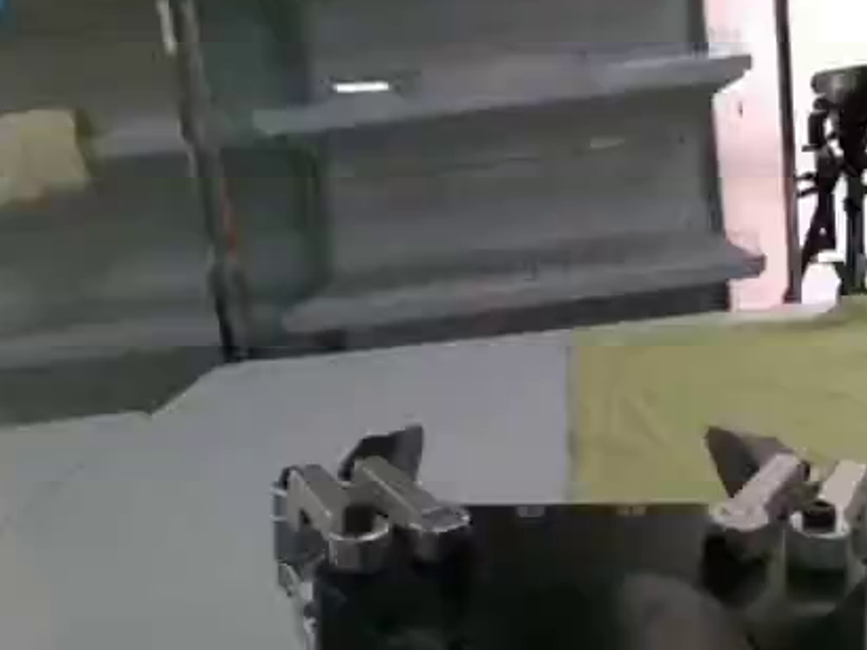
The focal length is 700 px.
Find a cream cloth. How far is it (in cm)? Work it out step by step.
Position in the image: (26, 155)
Endpoints: (18, 113), (37, 199)
Apparent size = √((37 - 18)² + (199 - 113)²) = 88 px
True size ≈ 15.6 cm
Depth = focal length × true size / apparent size = 700 × 15.6 / 88 = 124.1 cm
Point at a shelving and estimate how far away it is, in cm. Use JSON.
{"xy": [484, 106], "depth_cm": 121.4}
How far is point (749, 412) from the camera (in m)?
0.505
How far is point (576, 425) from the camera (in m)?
0.521
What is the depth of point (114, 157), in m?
1.246
